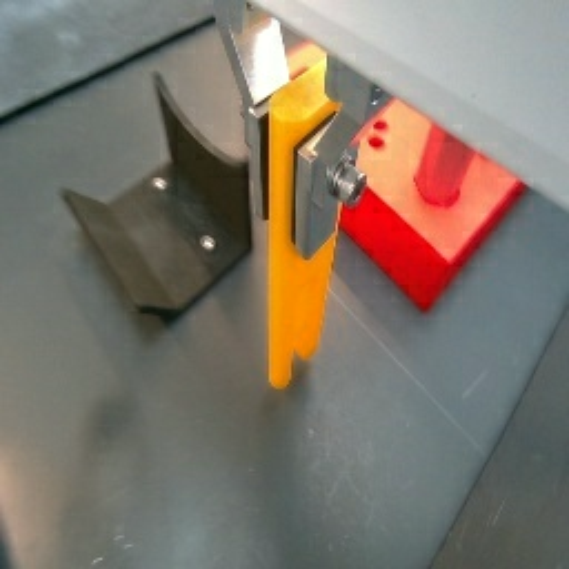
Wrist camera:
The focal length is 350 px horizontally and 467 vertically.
Q: For this image, is the camera closer to pixel (447, 458) or not, when compared with pixel (412, 123)? Yes or no?
A: yes
Q: Next: depth of pixel (383, 150) minus depth of pixel (81, 381). Measure in cm.
A: 4.4 centimeters
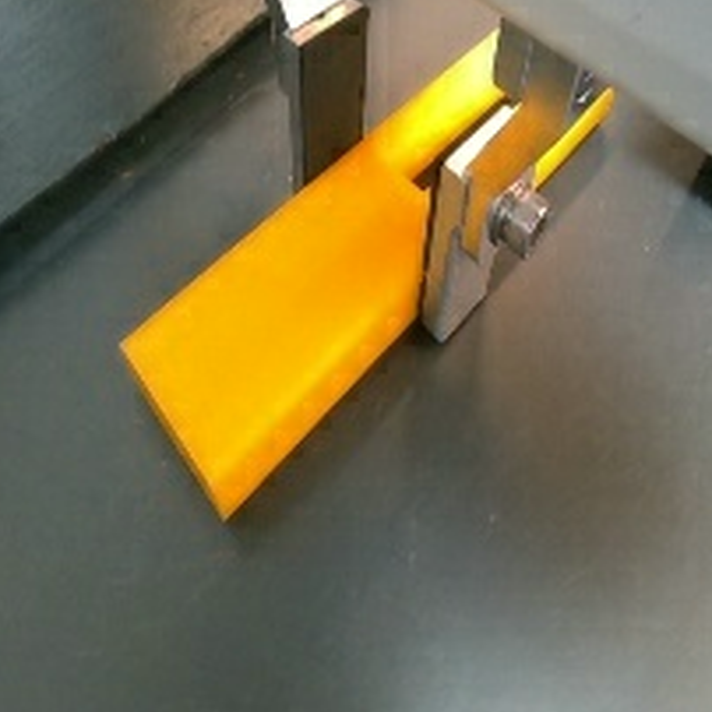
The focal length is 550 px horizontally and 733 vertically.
Q: For this image, is the camera closer to pixel (484, 516) or not, when compared with pixel (576, 103)? Yes or no?
A: no
Q: Next: depth of pixel (442, 329) minus depth of pixel (170, 615). Measure in cm.
A: 2.3 centimeters
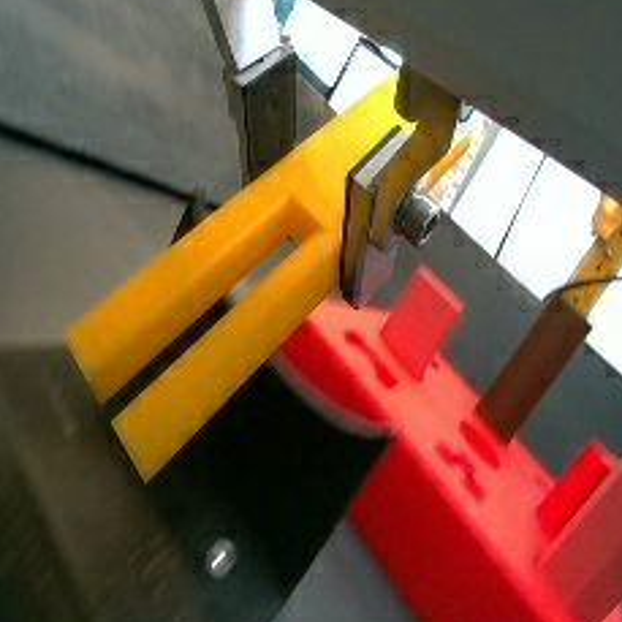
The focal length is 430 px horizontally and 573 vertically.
Q: For this image, is the camera closer to pixel (381, 541) or not, when compared with pixel (446, 240)? Yes or no?
A: yes
Q: Next: depth of pixel (411, 593) minus depth of pixel (289, 169). Measure in cm.
A: 8.0 centimeters
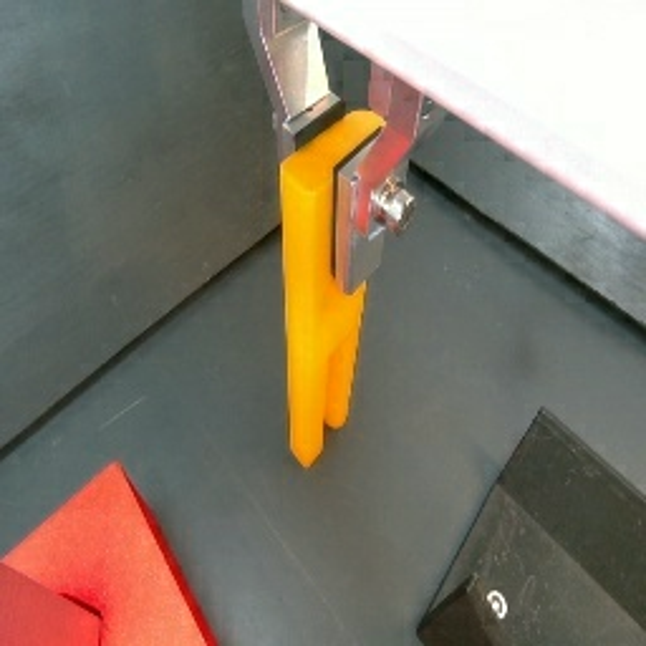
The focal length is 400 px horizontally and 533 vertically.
Q: For this image, is the camera closer to pixel (624, 581) or not, when compared with pixel (266, 56)? Yes or no?
A: no
